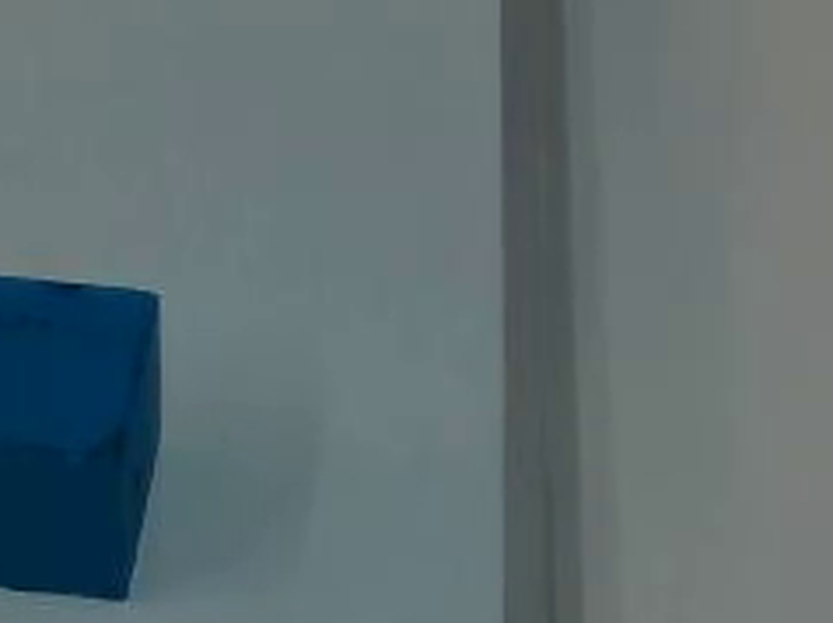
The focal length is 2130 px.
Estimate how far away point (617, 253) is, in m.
0.532
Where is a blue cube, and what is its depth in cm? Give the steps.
Location: (26, 439)
Endpoints: (6, 585), (42, 280)
Size in pixels = √((42 − 6)² + (585 − 280)²) = 307 px
Physical size ≈ 6.7 cm
Depth = focal length × physical size ÷ size in pixels = 2130 × 6.7 ÷ 307 = 46.5 cm
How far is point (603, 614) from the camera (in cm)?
46.1
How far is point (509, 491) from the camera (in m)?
0.479
